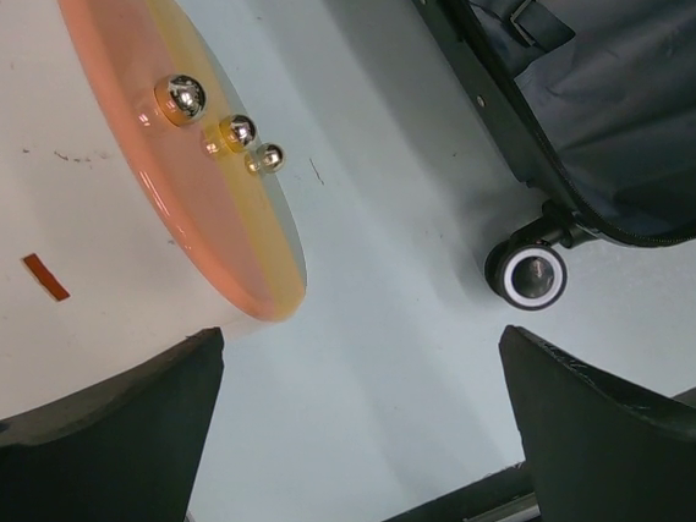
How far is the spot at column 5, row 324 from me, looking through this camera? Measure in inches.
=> Somewhere near 8.0 inches.
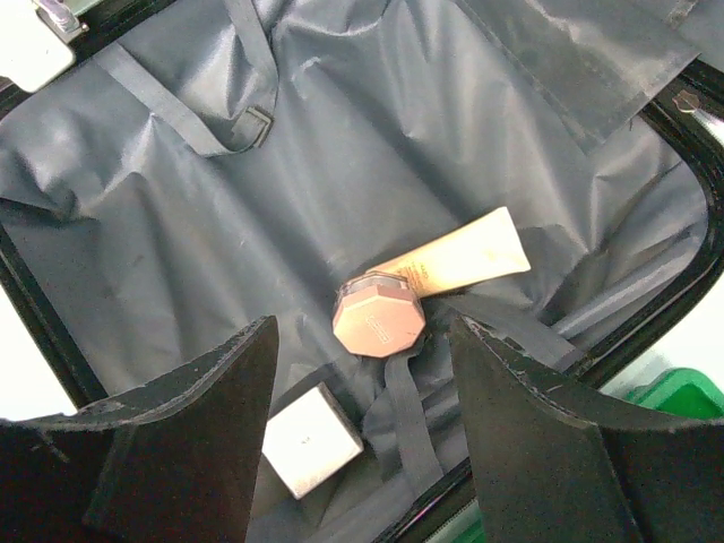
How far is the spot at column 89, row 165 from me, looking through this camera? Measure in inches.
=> Somewhere near 15.0 inches.
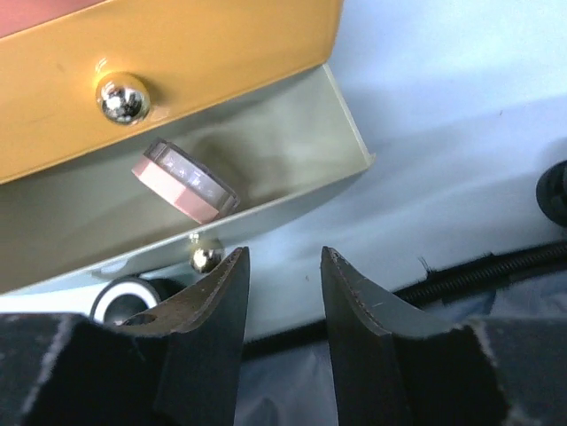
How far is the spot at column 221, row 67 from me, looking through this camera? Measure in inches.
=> Somewhere near 6.4 inches.
